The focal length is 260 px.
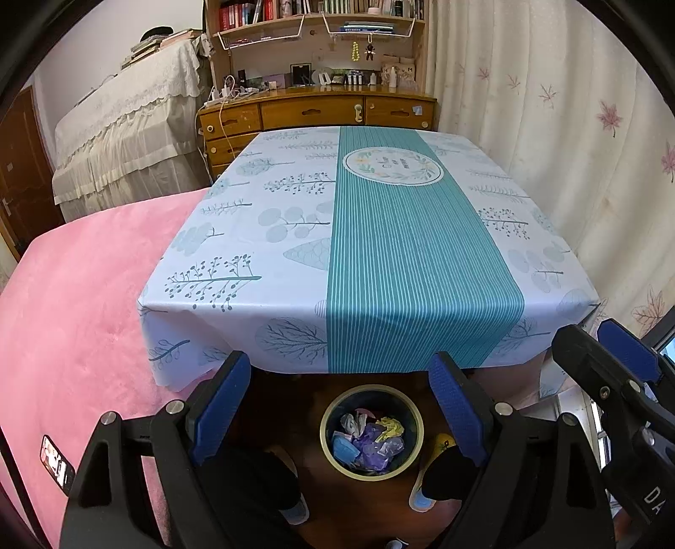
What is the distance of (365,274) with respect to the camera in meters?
0.28

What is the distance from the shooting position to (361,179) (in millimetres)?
422

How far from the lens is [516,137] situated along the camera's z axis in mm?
468

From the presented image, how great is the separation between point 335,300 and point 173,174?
1.35 meters

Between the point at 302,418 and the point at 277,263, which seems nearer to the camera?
the point at 277,263

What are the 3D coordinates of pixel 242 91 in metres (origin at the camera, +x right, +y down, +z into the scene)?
(-0.547, -1.126, 1.127)

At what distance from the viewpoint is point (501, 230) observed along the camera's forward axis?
33.1 cm

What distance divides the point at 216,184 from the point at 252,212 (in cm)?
16.0

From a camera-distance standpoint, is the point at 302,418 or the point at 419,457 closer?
the point at 419,457

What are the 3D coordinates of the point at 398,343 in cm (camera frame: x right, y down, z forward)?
(6.8, 6.4, 27.8)

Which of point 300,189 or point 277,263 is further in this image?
point 300,189

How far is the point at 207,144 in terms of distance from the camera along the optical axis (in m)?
1.08

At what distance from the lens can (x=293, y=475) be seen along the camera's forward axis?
1.904 ft

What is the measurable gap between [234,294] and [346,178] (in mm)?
285

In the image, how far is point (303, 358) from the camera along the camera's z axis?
308 millimetres

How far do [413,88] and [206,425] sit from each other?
5.434 feet

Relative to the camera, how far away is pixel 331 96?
94.9 centimetres

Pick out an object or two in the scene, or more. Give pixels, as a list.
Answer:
- phone [57, 464]
